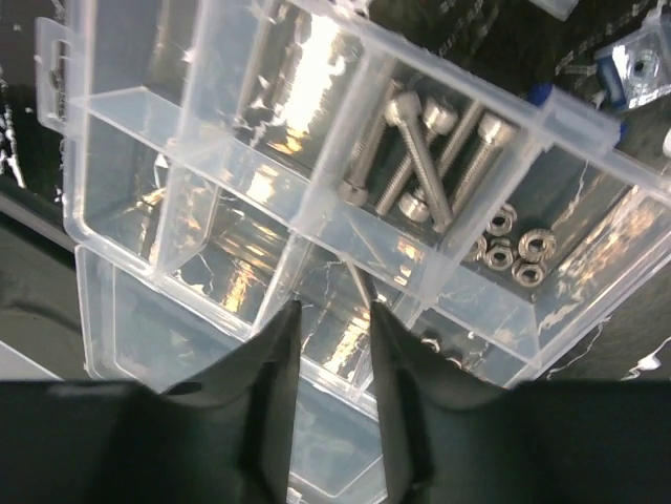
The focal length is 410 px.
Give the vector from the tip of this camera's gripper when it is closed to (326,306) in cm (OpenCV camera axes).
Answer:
(-0.5, 0.6, 5.8)

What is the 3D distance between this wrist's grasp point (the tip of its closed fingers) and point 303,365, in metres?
0.046

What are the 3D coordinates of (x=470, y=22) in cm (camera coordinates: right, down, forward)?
(4.3, -7.7, 13.3)

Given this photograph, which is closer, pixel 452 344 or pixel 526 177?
pixel 526 177

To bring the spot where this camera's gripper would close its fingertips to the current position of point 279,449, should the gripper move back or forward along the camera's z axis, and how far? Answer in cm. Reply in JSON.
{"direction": "back", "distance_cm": 6.2}

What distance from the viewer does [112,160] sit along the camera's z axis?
0.186 metres

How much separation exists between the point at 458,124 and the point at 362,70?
0.045 metres

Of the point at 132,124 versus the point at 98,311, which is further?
the point at 98,311

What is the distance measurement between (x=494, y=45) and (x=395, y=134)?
0.141 ft

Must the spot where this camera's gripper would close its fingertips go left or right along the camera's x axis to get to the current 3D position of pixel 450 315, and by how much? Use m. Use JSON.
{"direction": "right", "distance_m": 0.040}

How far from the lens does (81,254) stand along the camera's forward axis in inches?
8.00

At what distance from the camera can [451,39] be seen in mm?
137

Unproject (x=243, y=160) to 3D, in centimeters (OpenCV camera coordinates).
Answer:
(-3.9, -3.9, 16.5)

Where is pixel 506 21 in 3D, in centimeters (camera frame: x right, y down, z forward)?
(5.4, -7.5, 13.0)

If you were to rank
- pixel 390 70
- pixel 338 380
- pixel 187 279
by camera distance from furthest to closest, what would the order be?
pixel 187 279 → pixel 338 380 → pixel 390 70

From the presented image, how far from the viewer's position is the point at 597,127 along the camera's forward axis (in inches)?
4.28

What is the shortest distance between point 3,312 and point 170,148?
0.259 m

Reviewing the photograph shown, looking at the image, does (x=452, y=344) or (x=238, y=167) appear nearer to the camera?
(x=238, y=167)

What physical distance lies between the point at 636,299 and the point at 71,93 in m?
0.231

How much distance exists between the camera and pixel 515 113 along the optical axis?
4.21 inches

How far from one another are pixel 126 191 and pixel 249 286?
0.078 metres

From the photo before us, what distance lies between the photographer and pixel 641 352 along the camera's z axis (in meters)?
0.167

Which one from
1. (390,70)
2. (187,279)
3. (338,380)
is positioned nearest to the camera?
(390,70)

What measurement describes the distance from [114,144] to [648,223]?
0.216 m

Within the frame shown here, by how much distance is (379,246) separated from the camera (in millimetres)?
157

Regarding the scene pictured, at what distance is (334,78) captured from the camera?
155 mm

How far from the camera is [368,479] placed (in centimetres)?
25.3
